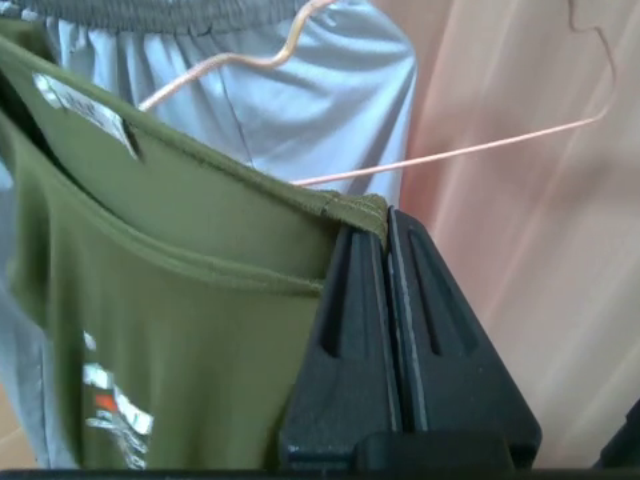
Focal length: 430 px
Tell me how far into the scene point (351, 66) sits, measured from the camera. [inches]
It's roughly 20.1 in from the lens.
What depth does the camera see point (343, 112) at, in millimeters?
About 539 mm from the camera.
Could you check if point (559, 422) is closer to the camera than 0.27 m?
No.
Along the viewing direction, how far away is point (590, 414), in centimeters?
Close to 56.7 cm.
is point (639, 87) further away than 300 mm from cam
Yes.
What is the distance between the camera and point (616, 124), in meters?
Approximately 0.414 m.
